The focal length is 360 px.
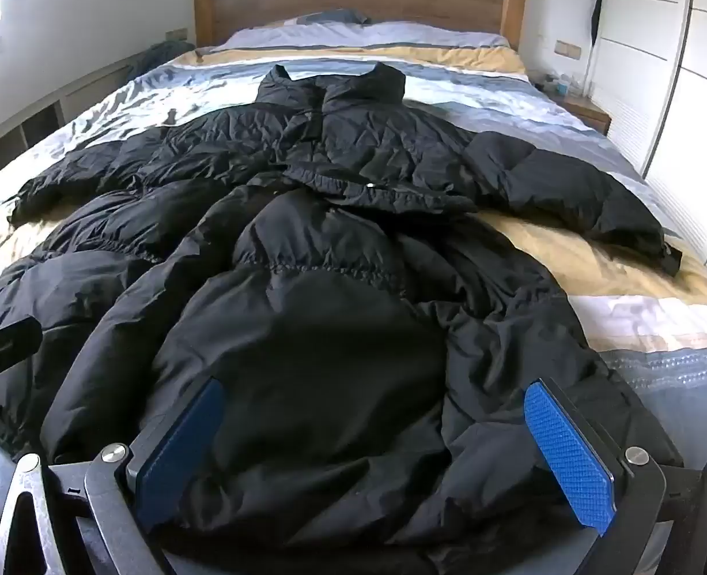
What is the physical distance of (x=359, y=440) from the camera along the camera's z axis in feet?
0.593

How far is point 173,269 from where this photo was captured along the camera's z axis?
0.228 meters

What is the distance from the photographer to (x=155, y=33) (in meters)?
1.585

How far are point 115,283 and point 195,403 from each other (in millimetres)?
192

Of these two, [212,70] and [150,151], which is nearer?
[150,151]

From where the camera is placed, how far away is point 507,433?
14.9cm

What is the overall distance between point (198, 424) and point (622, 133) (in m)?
1.997

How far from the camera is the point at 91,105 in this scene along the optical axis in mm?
1397

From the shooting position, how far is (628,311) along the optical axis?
30.0cm

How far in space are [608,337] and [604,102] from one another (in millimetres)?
1908

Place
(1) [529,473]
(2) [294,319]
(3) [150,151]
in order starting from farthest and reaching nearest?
(3) [150,151], (2) [294,319], (1) [529,473]

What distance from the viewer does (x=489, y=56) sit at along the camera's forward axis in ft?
4.090

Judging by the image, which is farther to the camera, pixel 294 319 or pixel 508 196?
pixel 508 196

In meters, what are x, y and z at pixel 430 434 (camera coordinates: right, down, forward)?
(0.043, 0.086, 0.191)

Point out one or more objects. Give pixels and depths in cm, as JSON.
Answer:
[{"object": "striped cover", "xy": [627, 273], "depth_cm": 34.2}, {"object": "nightstand", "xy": [588, 109], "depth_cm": 136.0}]

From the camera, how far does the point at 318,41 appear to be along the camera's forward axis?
1.381 m

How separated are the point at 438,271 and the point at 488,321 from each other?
5.6cm

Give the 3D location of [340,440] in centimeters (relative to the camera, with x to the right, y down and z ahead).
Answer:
(-0.8, 8.1, 17.7)
